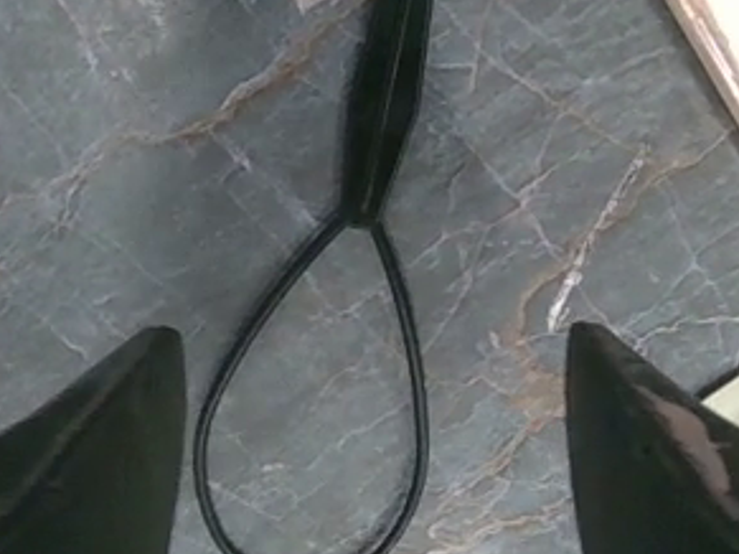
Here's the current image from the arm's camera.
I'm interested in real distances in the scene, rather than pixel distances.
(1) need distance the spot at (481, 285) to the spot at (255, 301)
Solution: 3.7 centimetres
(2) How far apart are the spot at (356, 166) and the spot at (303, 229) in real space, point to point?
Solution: 1.4 centimetres
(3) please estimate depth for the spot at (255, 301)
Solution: 17.9 centimetres
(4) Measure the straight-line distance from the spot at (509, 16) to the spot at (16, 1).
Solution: 7.1 centimetres
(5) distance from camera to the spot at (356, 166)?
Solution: 16.8 centimetres
